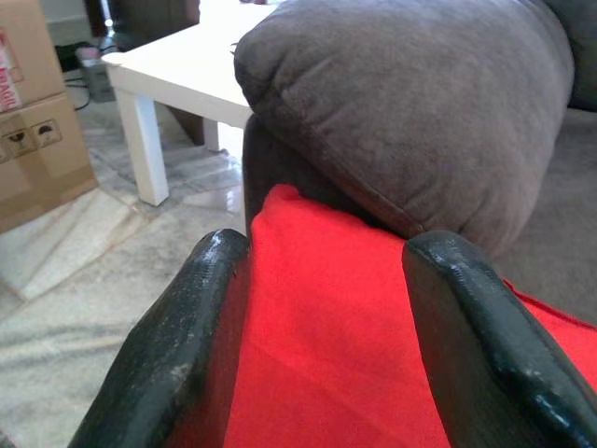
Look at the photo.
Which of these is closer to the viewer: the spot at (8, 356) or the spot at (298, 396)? spot at (298, 396)
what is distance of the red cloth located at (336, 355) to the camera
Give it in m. 0.254
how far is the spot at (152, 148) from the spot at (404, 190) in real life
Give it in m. 0.696
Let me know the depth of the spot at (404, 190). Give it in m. 0.264
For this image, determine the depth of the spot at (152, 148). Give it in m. 0.818
